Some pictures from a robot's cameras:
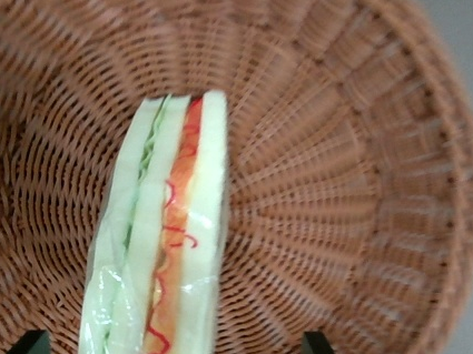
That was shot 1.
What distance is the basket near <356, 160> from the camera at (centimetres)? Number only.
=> 24.7
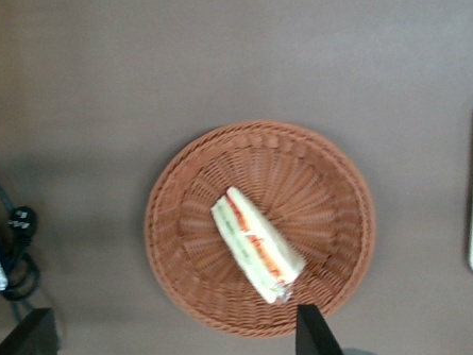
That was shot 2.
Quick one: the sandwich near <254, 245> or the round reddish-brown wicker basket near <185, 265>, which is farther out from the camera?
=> round reddish-brown wicker basket
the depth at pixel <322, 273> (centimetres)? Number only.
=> 59.3
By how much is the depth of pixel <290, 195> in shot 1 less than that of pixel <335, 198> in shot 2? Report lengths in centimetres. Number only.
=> 30.2
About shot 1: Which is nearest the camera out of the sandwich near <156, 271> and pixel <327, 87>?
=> sandwich near <156, 271>
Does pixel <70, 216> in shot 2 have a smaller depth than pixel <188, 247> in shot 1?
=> No.
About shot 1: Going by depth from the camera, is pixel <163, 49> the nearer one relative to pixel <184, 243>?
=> No.
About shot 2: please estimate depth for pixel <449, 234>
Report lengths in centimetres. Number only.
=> 58.7
